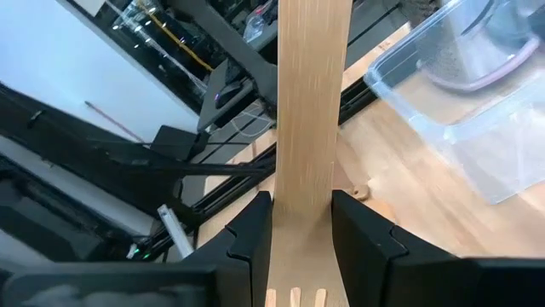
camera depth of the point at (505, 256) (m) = 0.28
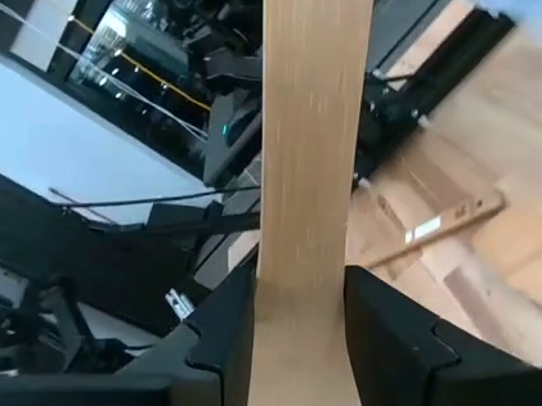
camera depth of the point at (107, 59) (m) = 3.21
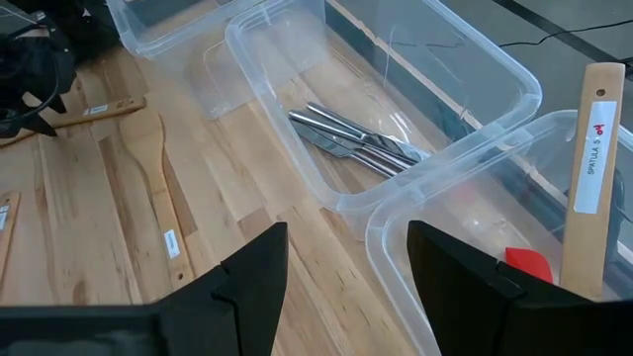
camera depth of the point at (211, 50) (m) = 0.37
